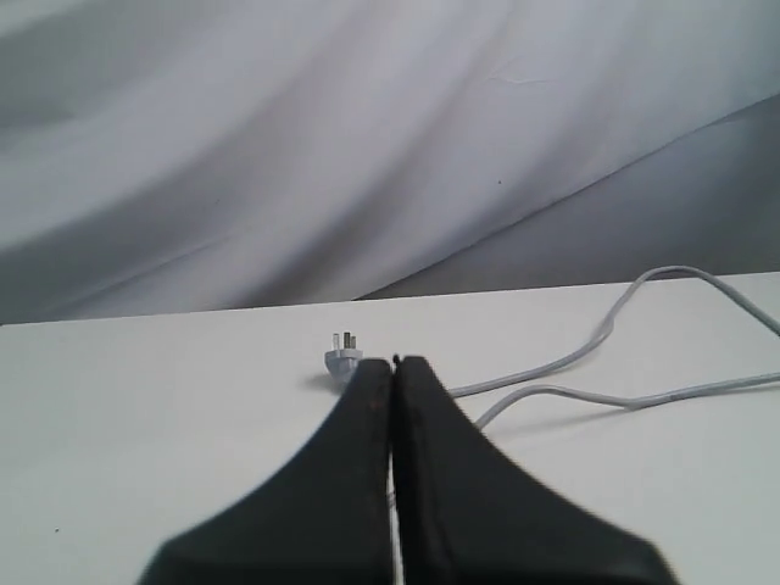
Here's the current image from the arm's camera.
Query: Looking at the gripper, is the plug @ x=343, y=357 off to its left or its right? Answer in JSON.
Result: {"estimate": "left"}
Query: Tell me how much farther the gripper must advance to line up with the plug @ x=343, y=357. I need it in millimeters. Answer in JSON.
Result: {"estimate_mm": 369}
